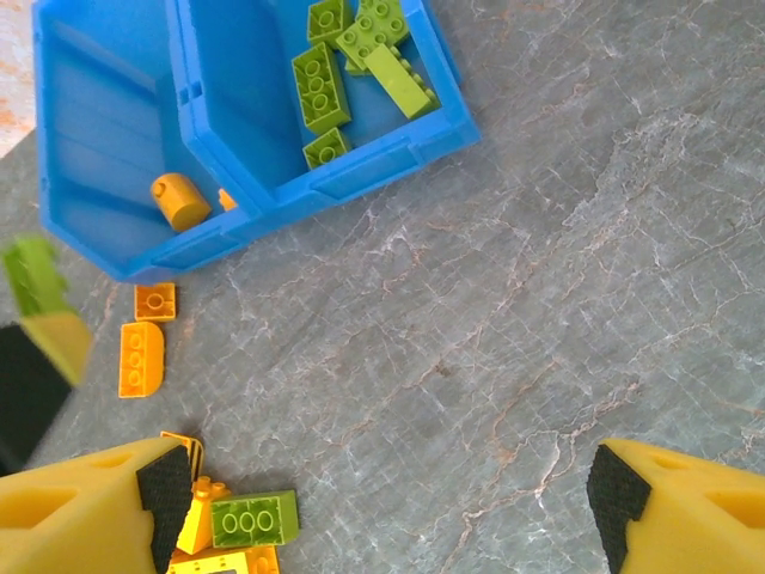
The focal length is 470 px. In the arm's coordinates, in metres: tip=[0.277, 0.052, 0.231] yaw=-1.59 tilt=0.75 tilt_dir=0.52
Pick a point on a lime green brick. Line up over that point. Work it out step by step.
Lime green brick: pixel (415, 101)
Spot straight below the gripper: (542, 395)
Offset right in the picture: about -0.066 m
Offset up in the picture: about 0.193 m
Picture right, in the arm's axes = (cos(yaw), sin(yaw)) = (cos(-1.59), sin(-1.59)) = (-0.019, -1.000)
Picture up, in the arm's axes = (-sin(yaw), cos(yaw)) = (1.000, -0.019)
Move = offset right * picture right + offset up * picture up = -0.066 * (-0.019, -1.000) + 0.193 * (1.000, -0.019) = (0.194, 0.062) m
Target = tip + move = (0.277, 0.052) + (0.194, 0.062) = (0.471, 0.114) m
Distance to move = sqrt(0.194^2 + 0.062^2) = 0.204 m
Lined up to begin with (within 0.02 m)? 0.204 >= 0.02, so no
